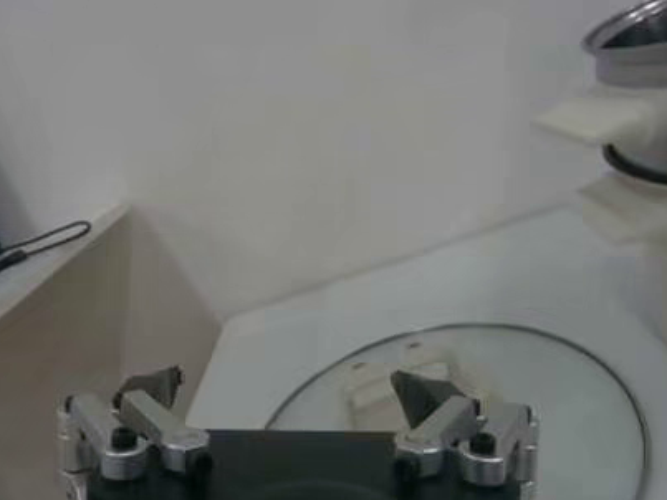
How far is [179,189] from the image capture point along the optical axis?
68.5 centimetres

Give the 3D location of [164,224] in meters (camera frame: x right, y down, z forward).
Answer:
(-0.224, -0.034, 0.701)

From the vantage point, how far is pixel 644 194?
330 mm

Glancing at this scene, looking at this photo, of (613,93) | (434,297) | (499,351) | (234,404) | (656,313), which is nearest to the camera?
(613,93)

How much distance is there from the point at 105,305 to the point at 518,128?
0.579 m

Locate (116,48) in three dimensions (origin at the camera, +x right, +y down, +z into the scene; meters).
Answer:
(-0.262, -0.243, 0.631)

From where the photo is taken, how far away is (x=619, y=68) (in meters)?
0.314

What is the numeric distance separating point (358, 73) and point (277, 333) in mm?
313

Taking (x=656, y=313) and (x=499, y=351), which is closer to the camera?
(x=656, y=313)

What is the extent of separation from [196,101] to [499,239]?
0.392 meters

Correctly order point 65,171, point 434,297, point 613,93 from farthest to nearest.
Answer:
point 65,171 > point 434,297 > point 613,93

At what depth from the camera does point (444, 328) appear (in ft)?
1.720

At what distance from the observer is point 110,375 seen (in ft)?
2.549

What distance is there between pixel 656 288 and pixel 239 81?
46.6 cm

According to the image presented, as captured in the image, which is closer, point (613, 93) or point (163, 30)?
point (613, 93)

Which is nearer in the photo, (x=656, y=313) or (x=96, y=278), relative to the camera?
(x=656, y=313)

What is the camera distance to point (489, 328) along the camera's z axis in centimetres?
50.0

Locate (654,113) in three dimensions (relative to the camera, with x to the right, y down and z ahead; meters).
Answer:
(0.155, -0.067, 0.287)

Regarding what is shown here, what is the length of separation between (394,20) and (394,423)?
434mm

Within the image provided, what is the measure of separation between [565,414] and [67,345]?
664 mm

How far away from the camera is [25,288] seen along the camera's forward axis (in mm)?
467

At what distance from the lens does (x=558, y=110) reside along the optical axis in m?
0.349

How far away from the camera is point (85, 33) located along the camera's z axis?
626 mm
